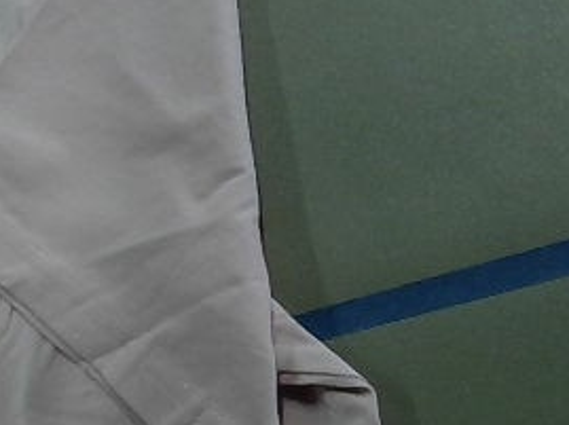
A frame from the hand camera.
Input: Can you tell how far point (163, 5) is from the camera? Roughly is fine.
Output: 340 mm
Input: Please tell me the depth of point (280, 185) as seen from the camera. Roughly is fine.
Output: 315 mm
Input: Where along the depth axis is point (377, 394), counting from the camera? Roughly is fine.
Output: 287 mm
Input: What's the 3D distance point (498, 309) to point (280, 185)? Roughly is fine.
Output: 78 mm
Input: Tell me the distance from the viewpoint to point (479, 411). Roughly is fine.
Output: 278 mm
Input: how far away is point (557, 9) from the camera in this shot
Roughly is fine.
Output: 307 mm
